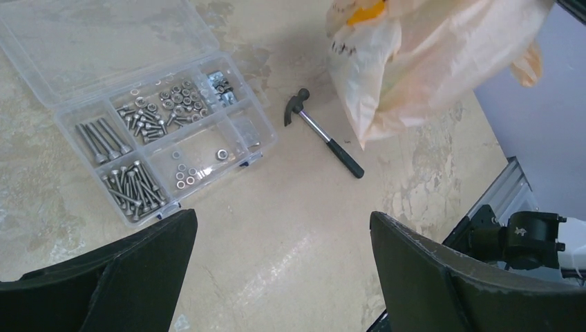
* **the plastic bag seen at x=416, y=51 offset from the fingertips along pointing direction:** 0.175 meters
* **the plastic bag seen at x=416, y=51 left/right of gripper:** Right
